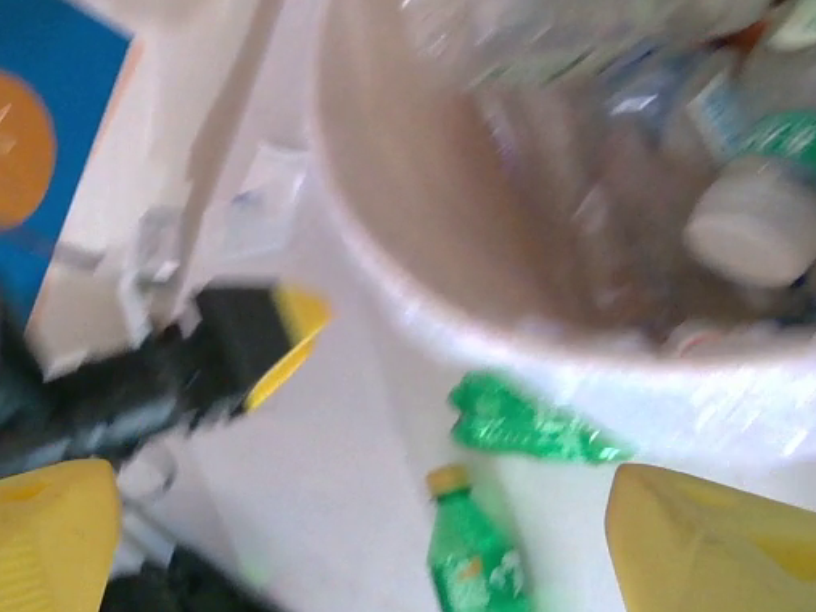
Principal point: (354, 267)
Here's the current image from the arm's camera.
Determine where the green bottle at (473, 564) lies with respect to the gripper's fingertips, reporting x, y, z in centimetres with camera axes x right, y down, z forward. [7.5, 15.6, 30.9]
